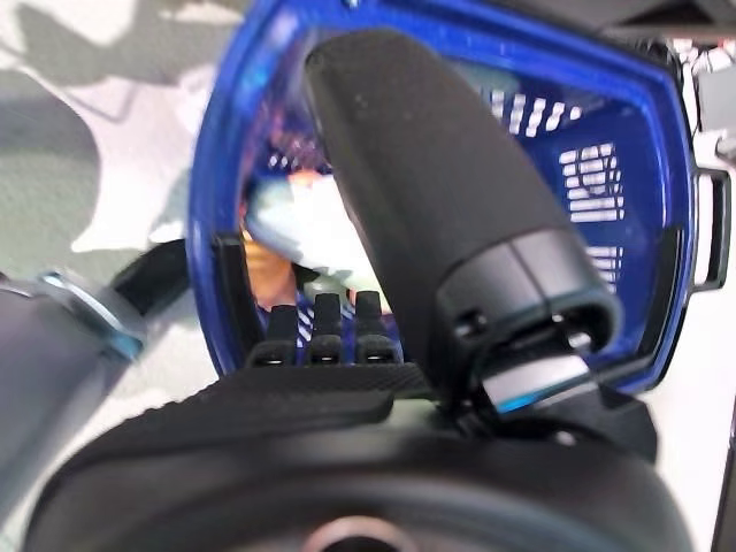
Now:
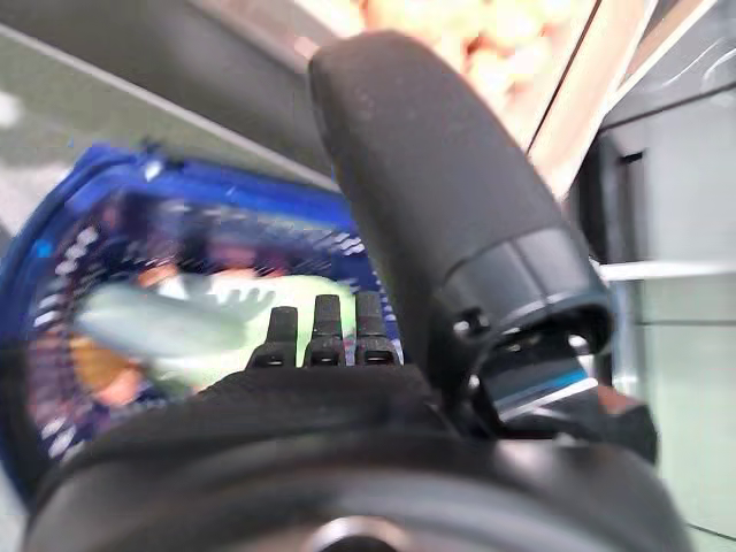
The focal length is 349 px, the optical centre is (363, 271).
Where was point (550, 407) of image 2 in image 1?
moved
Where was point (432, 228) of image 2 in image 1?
moved
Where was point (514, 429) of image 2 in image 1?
on the gripper
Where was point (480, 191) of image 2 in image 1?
moved
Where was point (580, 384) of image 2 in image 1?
on the gripper
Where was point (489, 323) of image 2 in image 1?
on the gripper
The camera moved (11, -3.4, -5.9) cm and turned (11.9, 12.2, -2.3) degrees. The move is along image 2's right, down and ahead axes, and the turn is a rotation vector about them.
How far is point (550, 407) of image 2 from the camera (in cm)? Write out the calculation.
Match in image 1: it moved, so can't triangulate
Depth by eye ≈ 5.4 cm
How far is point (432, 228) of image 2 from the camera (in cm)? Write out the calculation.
Match in image 1: it moved, so can't triangulate
Depth by eye ≈ 5.5 cm
